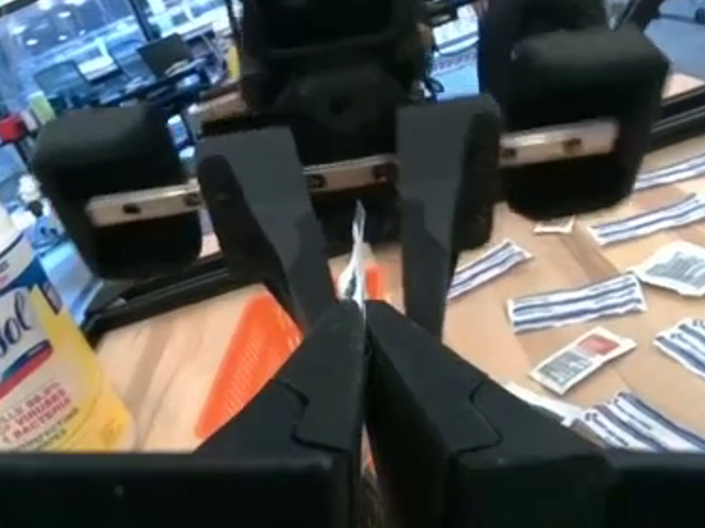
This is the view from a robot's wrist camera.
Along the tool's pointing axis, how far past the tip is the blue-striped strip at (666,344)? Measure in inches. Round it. 9 inches
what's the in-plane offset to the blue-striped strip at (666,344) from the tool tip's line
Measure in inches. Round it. 8 inches right; 5 inches down
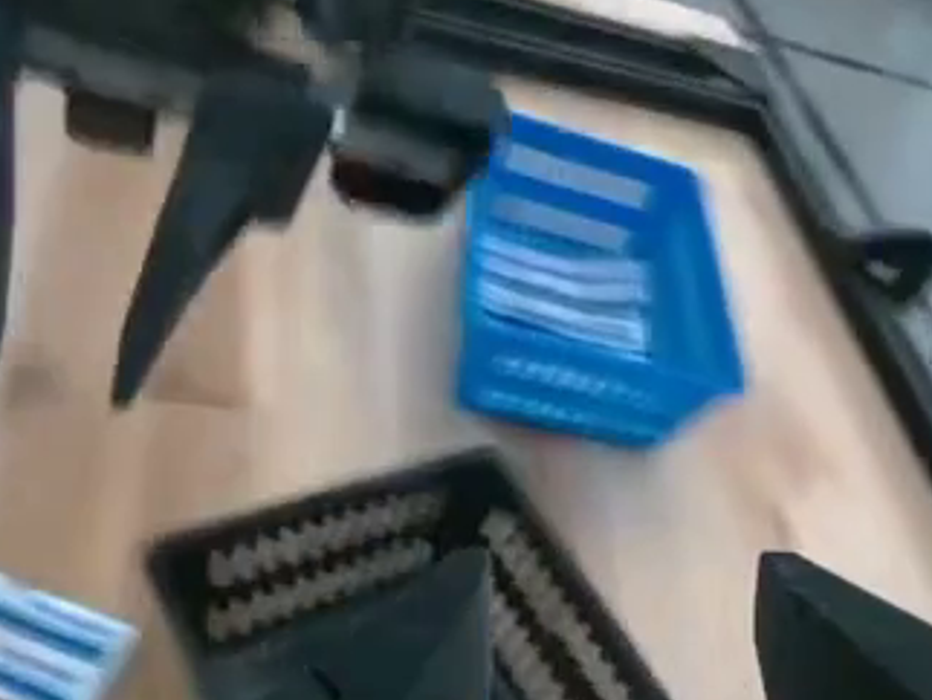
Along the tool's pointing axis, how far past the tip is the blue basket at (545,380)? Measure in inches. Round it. 10 inches
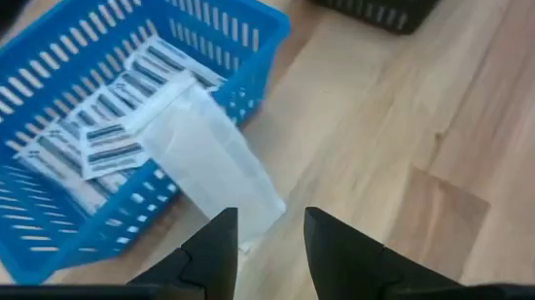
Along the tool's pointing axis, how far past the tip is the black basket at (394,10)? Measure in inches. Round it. 4 inches
